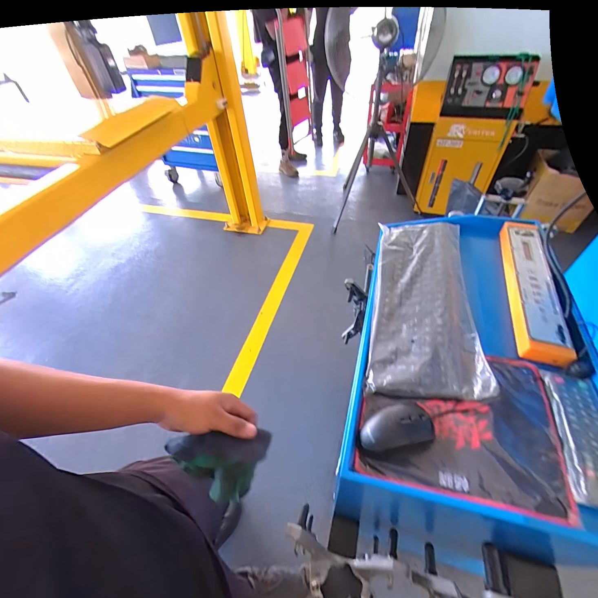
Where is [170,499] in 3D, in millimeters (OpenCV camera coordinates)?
(-206, 321, 463)

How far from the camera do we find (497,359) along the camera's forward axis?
0.463 metres

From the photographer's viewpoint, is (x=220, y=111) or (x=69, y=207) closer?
(x=69, y=207)

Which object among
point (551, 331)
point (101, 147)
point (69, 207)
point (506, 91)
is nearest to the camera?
point (551, 331)

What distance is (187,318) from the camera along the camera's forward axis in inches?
74.35

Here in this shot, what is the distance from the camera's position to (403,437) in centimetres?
40.1

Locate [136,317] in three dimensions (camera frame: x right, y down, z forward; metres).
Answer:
(-1.079, 0.126, 1.923)

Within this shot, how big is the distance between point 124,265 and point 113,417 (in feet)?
7.318

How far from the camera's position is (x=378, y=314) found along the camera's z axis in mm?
569

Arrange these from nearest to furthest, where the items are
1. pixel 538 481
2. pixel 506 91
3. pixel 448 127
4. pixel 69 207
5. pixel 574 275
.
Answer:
pixel 538 481, pixel 574 275, pixel 69 207, pixel 506 91, pixel 448 127

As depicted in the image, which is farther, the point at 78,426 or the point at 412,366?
the point at 412,366

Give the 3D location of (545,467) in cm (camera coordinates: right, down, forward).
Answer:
(31.0, 21.1, 36.3)

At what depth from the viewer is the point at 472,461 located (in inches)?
15.09

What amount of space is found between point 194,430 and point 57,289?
2.416 metres

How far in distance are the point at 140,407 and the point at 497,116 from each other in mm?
2283

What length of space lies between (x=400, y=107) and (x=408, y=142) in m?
0.264

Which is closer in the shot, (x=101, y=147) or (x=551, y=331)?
(x=551, y=331)

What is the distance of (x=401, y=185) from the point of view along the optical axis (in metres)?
2.598

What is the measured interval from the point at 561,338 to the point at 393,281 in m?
0.285

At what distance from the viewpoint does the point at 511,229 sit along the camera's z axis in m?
0.630

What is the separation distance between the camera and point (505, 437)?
39.2 cm

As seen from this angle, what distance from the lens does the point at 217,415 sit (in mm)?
392

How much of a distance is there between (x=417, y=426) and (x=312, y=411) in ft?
4.085
